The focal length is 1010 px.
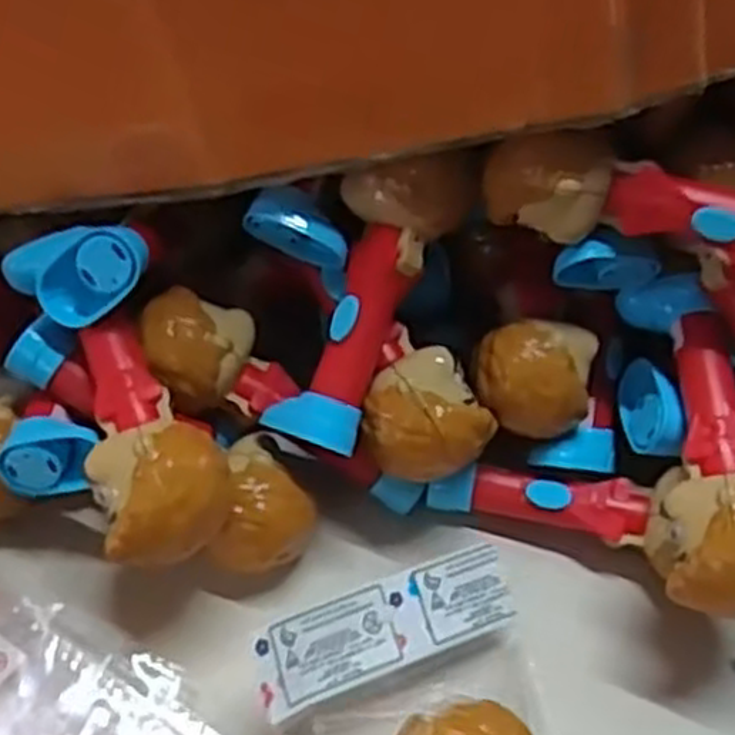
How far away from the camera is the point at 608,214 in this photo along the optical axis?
1.121ft

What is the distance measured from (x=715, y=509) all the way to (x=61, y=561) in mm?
230

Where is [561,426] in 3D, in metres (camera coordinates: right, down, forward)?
(0.071, 0.022, 0.369)

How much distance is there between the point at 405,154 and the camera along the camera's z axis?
0.338 m

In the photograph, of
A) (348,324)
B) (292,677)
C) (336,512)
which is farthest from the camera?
(336,512)

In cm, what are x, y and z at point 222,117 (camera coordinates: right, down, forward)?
(-4.7, -8.1, 32.5)

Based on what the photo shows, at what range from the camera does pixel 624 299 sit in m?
0.381

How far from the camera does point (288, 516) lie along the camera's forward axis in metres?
0.355

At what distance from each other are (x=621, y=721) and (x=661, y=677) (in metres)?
0.022

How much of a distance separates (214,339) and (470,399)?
9.4cm

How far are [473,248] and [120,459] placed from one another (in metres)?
0.161

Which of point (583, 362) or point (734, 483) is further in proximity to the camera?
point (583, 362)

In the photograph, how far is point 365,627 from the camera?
1.076 feet

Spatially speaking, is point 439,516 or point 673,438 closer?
point 673,438

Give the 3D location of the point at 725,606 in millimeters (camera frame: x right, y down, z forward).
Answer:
(112, 74, 315)

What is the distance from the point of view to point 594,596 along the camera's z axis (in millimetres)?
377

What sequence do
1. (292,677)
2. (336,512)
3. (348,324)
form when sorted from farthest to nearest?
(336,512)
(348,324)
(292,677)

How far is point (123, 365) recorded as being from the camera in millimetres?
339

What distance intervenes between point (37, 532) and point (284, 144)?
170mm

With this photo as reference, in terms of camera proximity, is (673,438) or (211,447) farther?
(673,438)

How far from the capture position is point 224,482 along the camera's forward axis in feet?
1.061

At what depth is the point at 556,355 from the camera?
35.9 centimetres

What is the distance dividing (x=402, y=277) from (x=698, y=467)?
11.9cm
